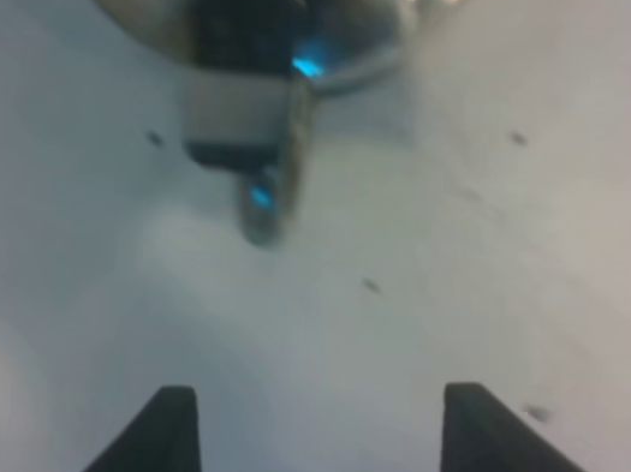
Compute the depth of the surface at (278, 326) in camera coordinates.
25.3 centimeters.
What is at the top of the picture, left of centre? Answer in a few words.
A blurry, shiny metallic object
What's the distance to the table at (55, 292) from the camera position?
25.5 centimeters.
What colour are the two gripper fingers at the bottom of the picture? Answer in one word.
Black
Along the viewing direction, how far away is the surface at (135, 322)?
25.7 centimeters.
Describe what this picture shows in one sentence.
A blurry view from a gripper looks down at a pale surface with a few small dark marks, with a shiny object at the top and two gripper fingers at the bottom.
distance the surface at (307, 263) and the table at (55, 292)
8.9 centimeters.
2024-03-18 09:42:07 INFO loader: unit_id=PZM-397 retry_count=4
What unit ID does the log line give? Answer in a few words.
PZM-397
